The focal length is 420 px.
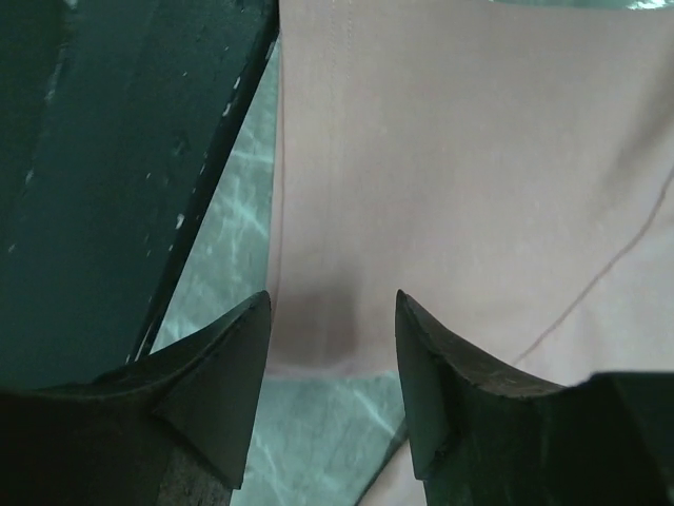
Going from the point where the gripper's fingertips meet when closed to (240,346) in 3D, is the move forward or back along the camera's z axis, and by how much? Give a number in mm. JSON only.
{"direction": "back", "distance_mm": 40}

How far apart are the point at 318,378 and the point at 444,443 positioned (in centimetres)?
14.9

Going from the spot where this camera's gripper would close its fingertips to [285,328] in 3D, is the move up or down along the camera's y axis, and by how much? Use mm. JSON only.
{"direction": "down", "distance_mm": 19}

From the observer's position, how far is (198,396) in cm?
7.9

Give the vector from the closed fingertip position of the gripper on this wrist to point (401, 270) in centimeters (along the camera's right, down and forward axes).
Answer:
(3.2, -0.9, 4.5)

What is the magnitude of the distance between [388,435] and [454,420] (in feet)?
0.592

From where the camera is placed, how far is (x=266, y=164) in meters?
0.175

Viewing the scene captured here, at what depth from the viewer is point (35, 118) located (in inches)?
6.32

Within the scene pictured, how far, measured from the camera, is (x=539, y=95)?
0.557 feet

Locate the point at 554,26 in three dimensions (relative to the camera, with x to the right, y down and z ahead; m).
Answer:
(0.082, -0.088, 0.161)

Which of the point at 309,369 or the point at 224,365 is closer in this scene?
the point at 224,365

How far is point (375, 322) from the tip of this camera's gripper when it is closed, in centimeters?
6.0

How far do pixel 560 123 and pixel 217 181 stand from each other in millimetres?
148

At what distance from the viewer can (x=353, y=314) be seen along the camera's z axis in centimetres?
20.2

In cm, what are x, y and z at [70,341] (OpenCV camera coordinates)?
(-13.2, 4.3, 19.7)

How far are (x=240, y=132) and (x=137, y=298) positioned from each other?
92 mm

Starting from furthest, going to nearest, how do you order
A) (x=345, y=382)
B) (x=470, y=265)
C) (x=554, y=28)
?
(x=345, y=382)
(x=470, y=265)
(x=554, y=28)

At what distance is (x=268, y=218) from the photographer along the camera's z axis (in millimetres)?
184

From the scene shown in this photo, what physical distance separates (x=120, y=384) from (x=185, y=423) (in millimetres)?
13

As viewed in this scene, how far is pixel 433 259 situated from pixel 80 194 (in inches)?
6.15

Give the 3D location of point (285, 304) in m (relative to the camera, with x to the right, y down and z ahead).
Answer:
(-0.028, 0.025, 0.198)

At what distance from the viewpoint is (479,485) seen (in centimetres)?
6.2

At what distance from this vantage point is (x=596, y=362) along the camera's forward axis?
0.216 meters

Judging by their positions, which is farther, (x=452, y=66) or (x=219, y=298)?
(x=219, y=298)

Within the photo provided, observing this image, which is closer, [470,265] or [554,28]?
[554,28]

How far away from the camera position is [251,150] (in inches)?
6.81

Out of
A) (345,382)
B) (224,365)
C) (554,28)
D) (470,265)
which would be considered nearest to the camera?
(224,365)
